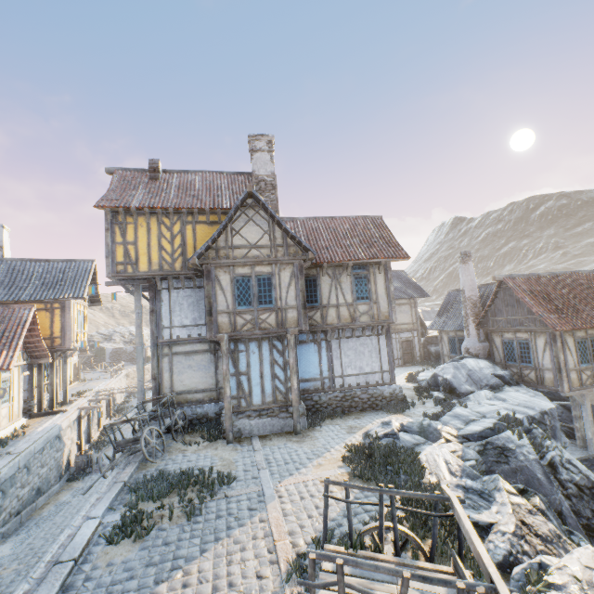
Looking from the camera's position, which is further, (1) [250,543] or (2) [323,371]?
(2) [323,371]

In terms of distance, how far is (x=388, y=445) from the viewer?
887 cm

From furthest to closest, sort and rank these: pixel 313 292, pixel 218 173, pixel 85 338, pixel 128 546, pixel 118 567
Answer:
pixel 85 338
pixel 218 173
pixel 313 292
pixel 128 546
pixel 118 567

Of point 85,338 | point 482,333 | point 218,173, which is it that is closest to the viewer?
point 218,173

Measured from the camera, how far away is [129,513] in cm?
698

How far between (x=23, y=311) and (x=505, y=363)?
1027 inches

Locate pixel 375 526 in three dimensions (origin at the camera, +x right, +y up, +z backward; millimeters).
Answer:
(1172, -3432, -4438)

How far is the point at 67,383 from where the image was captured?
2088cm

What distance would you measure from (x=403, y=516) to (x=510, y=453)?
15.7 feet

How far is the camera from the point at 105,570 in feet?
18.1

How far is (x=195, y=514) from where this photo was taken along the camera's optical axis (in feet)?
23.0

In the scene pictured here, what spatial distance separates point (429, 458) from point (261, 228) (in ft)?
32.8

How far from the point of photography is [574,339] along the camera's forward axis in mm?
14609

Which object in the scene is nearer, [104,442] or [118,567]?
[118,567]

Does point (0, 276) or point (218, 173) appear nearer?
point (218, 173)

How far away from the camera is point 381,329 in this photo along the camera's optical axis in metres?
14.6

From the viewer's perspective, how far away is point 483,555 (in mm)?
3119

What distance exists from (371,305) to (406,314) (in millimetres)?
13663

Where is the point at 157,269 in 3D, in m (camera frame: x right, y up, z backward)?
(-6.25, 1.23, -13.29)

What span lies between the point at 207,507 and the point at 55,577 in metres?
2.90

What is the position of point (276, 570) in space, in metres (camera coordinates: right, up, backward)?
(-0.37, -4.80, -5.22)

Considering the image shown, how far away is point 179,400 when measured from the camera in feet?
44.1

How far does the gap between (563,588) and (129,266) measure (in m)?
15.1
